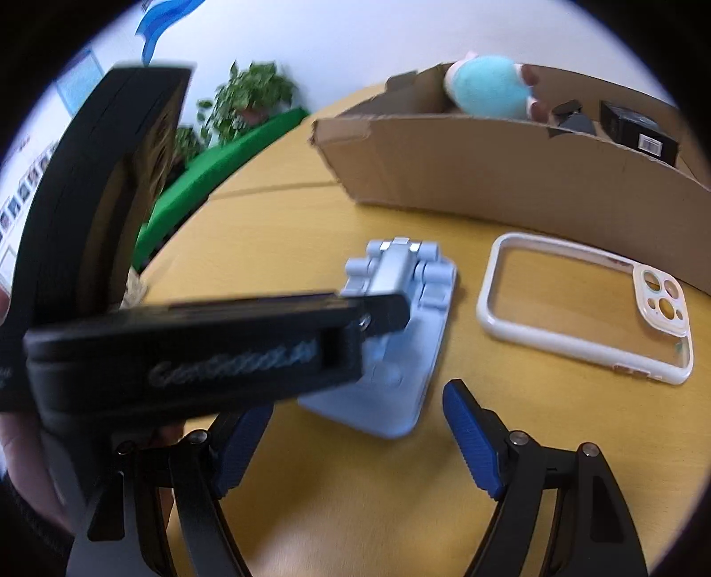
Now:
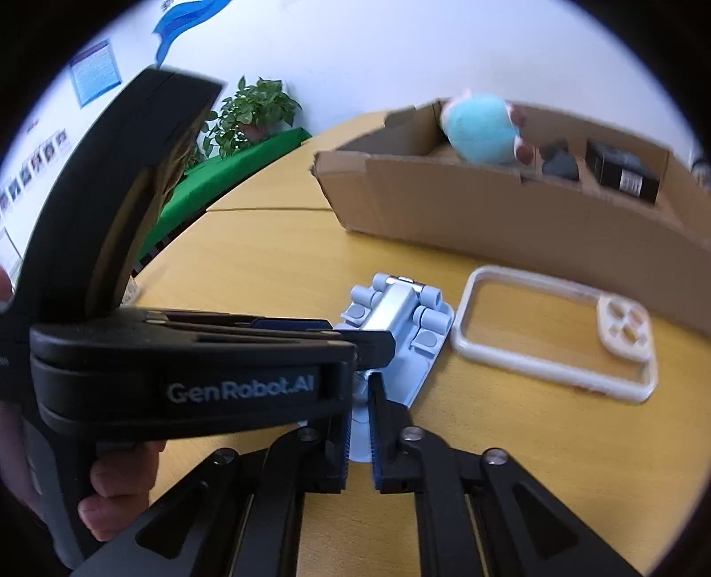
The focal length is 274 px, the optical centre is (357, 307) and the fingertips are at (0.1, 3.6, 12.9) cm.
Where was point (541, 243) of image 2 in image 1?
[571, 205]
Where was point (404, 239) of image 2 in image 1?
[418, 208]
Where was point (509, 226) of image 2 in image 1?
[534, 185]
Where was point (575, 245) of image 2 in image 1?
[607, 206]
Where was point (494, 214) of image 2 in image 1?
[518, 172]
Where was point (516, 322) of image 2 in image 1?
[547, 294]
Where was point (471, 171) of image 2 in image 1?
[489, 123]
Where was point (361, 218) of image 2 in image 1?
[369, 187]
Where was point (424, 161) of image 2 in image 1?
[435, 117]
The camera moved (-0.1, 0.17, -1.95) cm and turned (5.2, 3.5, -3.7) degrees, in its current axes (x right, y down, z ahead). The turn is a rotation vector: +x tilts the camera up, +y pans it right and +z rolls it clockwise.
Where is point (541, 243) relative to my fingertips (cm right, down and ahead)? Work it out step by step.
Match in image 1: (571, 205)
Lens distortion: too large to triangulate
Depth by eye ~ 14.9 cm
Right of the camera ~ 12.3 cm
Down from the camera ~ -4.3 cm
Offset = (right, down, depth) - fingertips = (12.3, -4.3, 14.9) - (0.1, 3.6, 12.9) = (12.2, -7.9, 2.0) cm
Between the fingers? no
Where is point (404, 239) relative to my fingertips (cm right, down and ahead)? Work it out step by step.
Match in image 1: (418, 208)
Lens distortion: small
With the camera's turn undone = (418, 208) rotated by (-5.2, -3.5, 3.7) degrees = (404, 240)
Disparity in y = 240 - 239 = 1 px, too small to triangulate
Depth by eye ~ 22.9 cm
Right of the camera ~ 4.1 cm
Down from the camera ~ -5.9 cm
Offset = (right, down, depth) - fingertips = (4.1, -5.9, 22.9) - (0.1, 3.6, 12.9) = (4.0, -9.5, 10.0) cm
Between the fingers? no
